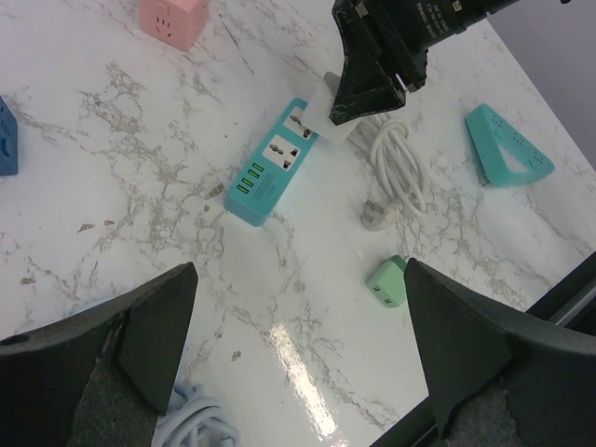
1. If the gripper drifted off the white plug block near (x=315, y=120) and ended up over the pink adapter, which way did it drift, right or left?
left
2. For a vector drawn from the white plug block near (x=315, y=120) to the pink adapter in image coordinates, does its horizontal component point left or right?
left
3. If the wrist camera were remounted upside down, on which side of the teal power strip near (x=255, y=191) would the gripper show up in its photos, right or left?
left
